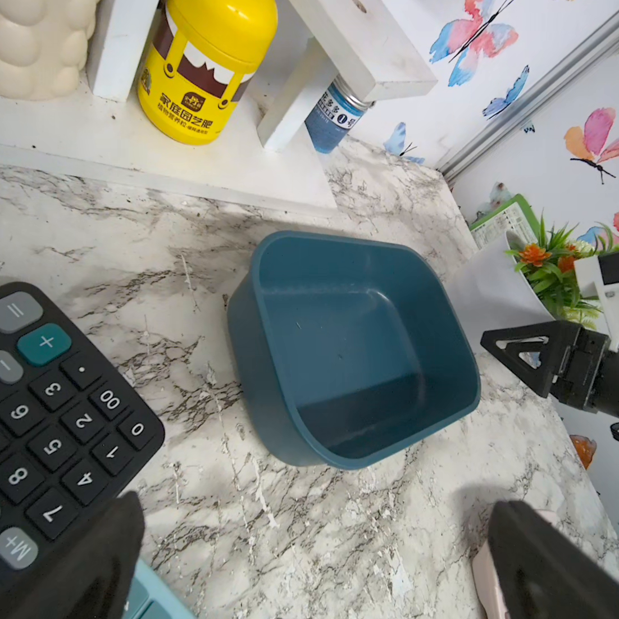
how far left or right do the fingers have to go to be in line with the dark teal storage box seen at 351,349 Right by 3.7 cm.
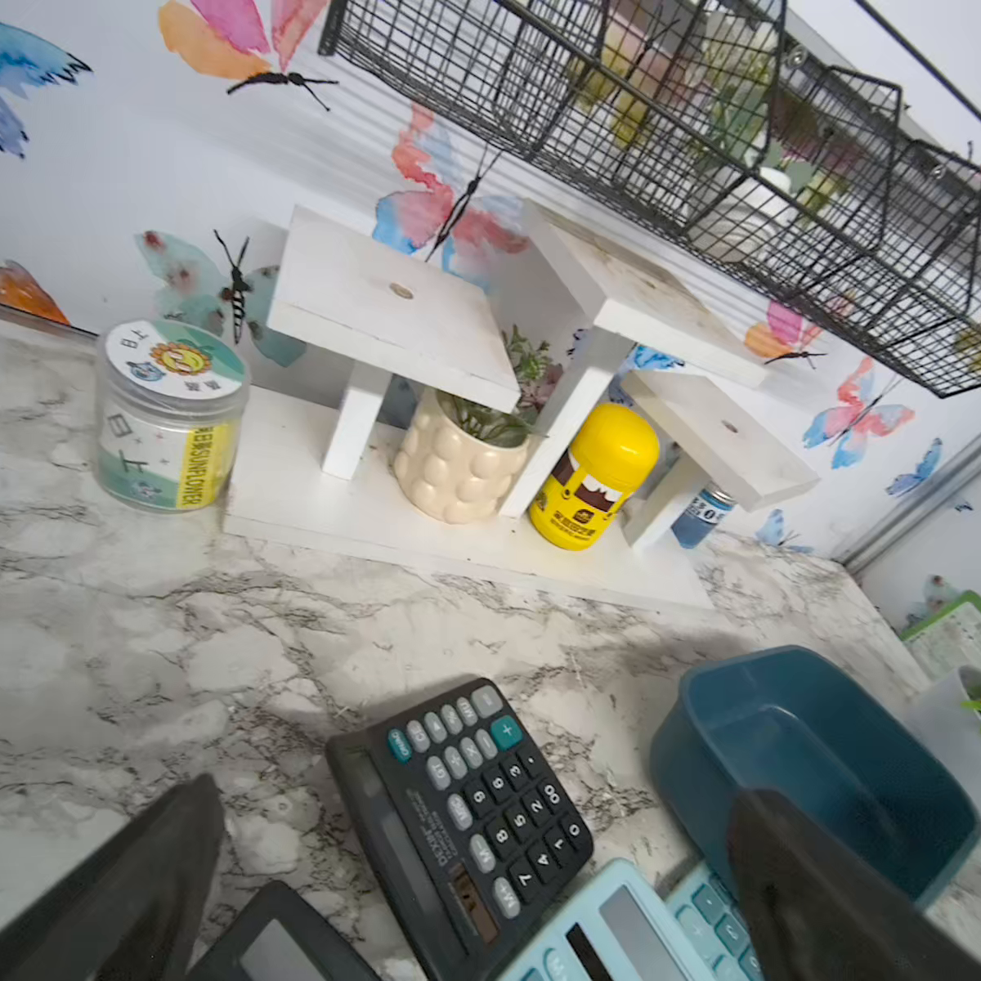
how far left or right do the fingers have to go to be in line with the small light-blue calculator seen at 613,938 Right by 7.6 cm.
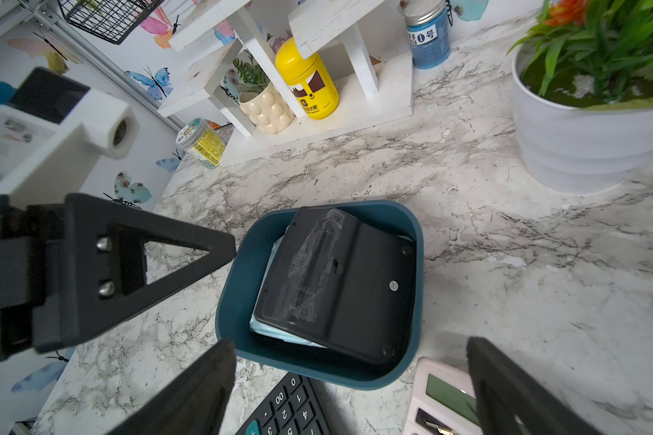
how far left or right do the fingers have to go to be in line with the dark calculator Left by 6.0 cm.
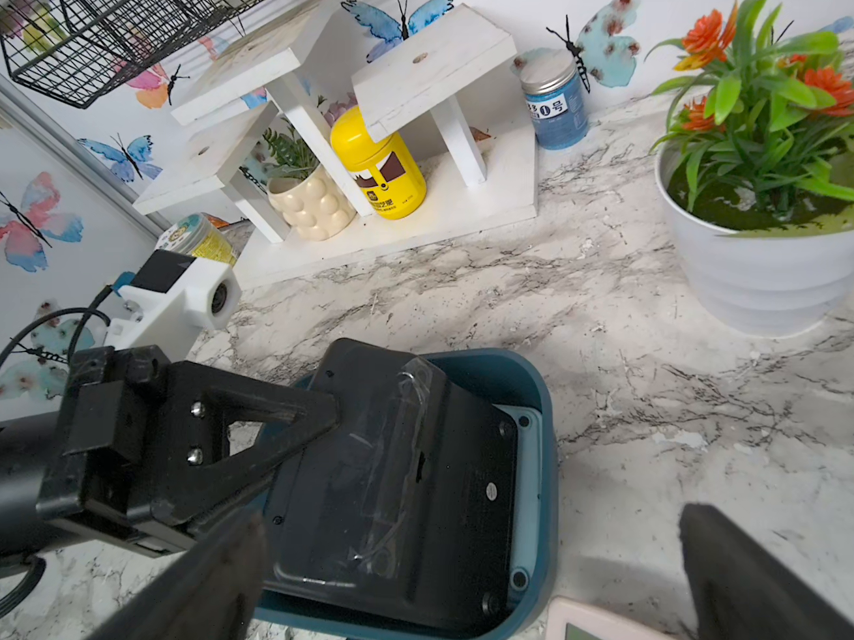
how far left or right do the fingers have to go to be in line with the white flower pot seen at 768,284 Right by 17.6 cm.
